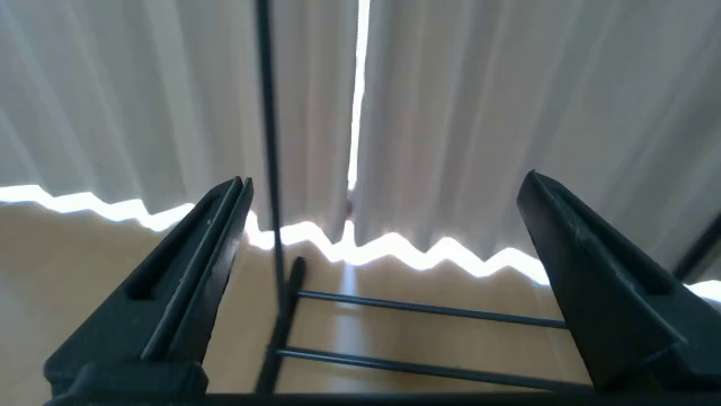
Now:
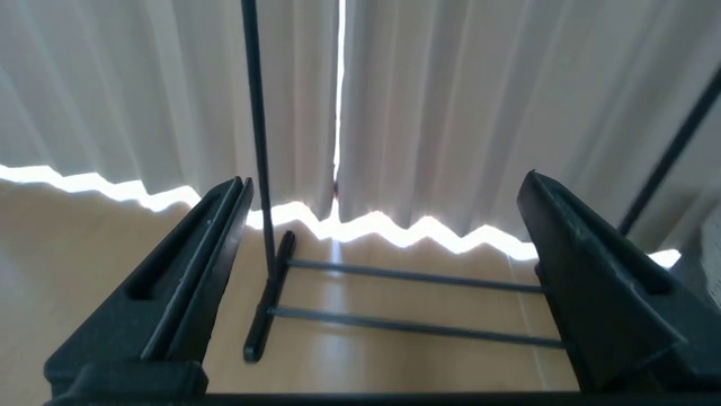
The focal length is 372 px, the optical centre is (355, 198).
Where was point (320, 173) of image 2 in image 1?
[334, 191]
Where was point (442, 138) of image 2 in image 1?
[467, 158]
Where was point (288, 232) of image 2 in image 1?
[299, 259]
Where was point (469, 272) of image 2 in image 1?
[493, 304]
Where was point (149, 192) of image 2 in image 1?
[149, 211]
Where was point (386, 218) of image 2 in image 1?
[404, 240]
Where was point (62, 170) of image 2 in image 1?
[53, 190]
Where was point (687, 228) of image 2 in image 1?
out of view
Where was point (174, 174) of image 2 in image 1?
[176, 191]
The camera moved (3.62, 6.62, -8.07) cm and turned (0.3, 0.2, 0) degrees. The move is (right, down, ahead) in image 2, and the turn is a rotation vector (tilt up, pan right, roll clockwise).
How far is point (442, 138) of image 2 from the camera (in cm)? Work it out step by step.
In image 1: (467, 158)
Lens distortion: small
With the camera's turn undone = (467, 158) rotated by (-0.3, -0.2, 0) degrees = (466, 160)
Parallax in x = 466 - 442 = 24 px
Pixels from centre = 466 - 355 = 111 px
Depth = (focal length · move right - pixels from centre · move ahead) / parallax = (372 · 3.62 - 111 · (-8.07)) / 24 = (1346.64 - (-895.77)) / 24 = 2242.41 / 24 = 93.4 cm
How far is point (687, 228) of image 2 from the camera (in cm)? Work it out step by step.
In image 1: out of view, so can't triangulate
Depth ≈ 98.1 cm
